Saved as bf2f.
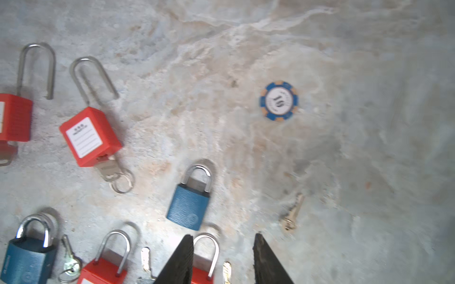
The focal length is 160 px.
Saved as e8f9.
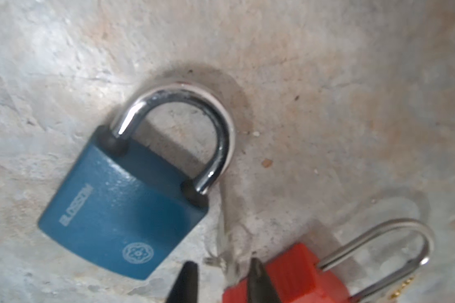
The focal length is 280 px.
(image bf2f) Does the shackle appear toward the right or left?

left

